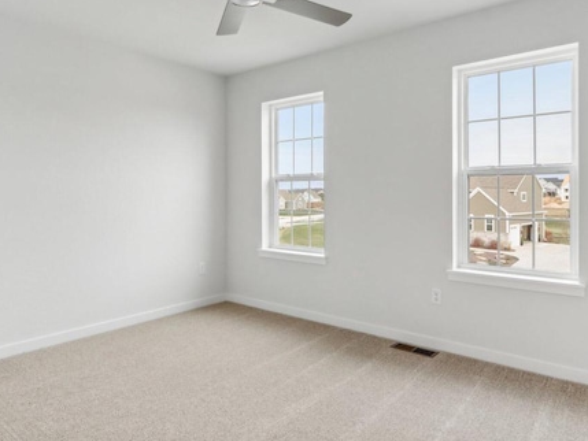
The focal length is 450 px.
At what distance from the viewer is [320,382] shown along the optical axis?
2.87 meters

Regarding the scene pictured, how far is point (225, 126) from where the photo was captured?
489 cm

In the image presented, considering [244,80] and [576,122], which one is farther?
[244,80]

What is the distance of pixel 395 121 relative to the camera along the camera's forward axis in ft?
11.6

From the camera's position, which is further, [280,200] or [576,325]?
[280,200]

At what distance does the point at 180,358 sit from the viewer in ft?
10.9

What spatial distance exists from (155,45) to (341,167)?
1.94 m

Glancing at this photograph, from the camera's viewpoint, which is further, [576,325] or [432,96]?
[432,96]

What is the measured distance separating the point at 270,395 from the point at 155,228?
2.22 metres

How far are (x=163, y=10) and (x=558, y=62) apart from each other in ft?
8.86

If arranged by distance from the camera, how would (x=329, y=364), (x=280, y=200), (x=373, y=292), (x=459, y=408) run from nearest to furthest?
1. (x=459, y=408)
2. (x=329, y=364)
3. (x=373, y=292)
4. (x=280, y=200)

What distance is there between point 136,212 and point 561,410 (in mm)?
3545

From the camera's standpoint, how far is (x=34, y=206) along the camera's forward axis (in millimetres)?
3506

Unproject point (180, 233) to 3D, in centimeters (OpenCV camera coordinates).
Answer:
(-113, 12, 455)

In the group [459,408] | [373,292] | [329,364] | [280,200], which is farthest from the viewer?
[280,200]

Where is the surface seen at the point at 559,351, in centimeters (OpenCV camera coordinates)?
(169, 83, 285)

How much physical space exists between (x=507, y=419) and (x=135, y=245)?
3.25m

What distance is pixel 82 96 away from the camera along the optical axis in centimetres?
373

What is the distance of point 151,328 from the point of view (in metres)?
4.06

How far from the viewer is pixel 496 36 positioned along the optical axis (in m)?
2.99

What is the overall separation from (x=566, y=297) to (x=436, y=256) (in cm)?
89

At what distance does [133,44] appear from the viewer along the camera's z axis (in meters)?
3.85

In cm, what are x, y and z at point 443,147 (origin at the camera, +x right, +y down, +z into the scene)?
(111, -55, 328)
